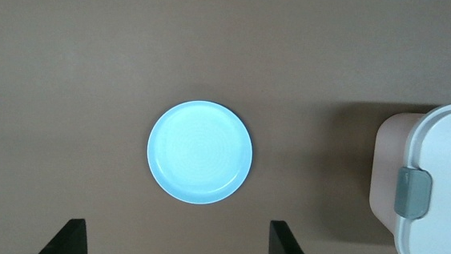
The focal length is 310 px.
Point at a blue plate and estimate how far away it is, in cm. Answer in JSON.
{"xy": [199, 151], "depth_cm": 56.3}
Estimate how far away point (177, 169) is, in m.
0.570
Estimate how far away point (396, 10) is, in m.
0.517
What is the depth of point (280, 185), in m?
0.565
